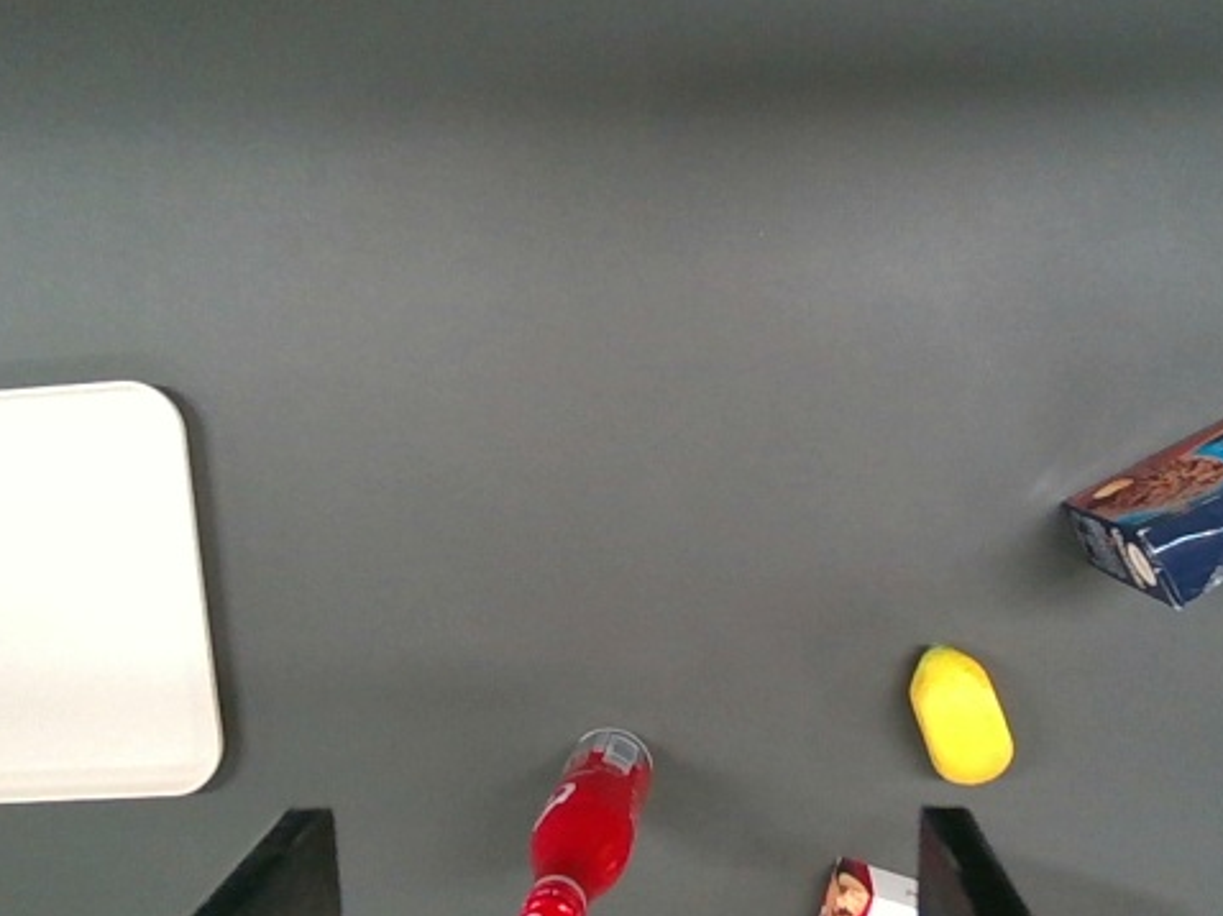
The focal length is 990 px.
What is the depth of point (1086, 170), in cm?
56.9
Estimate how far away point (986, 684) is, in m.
0.56
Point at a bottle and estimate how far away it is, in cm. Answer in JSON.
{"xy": [584, 825], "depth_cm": 50.1}
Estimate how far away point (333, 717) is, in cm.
62.9
